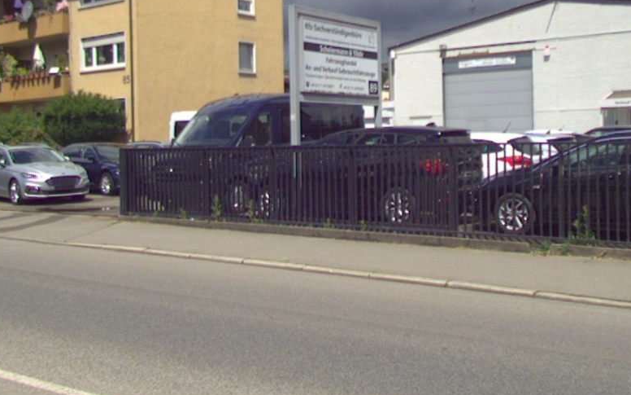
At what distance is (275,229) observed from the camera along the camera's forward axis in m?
13.1

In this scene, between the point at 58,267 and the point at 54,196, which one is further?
the point at 54,196

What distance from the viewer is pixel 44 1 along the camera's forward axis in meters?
39.0

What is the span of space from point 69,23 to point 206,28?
242 inches

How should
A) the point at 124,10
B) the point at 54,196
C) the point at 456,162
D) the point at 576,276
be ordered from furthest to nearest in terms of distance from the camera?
the point at 124,10 > the point at 54,196 > the point at 456,162 > the point at 576,276

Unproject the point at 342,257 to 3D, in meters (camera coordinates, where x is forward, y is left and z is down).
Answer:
(10.86, -0.35, 0.76)

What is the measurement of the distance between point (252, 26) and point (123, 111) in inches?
290

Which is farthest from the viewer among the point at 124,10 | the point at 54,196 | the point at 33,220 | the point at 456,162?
the point at 124,10

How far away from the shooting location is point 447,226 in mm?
13081

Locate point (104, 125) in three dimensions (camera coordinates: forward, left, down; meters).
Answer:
(31.65, 8.35, -2.74)

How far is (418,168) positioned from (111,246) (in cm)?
491

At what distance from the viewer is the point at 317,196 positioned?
42.1ft

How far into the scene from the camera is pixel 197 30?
35791 millimetres

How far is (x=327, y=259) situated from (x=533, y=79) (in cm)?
2356

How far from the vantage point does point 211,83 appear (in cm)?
3657

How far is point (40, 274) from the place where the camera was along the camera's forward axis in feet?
32.1

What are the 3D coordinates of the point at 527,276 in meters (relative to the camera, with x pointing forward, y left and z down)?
(9.10, -2.33, 0.83)

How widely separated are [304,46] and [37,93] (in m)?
26.3

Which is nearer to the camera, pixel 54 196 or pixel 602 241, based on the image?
pixel 602 241

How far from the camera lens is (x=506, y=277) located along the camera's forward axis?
360 inches

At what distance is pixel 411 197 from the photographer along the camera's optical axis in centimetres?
1278

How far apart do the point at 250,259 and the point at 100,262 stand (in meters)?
2.07

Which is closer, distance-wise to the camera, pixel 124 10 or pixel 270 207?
pixel 270 207
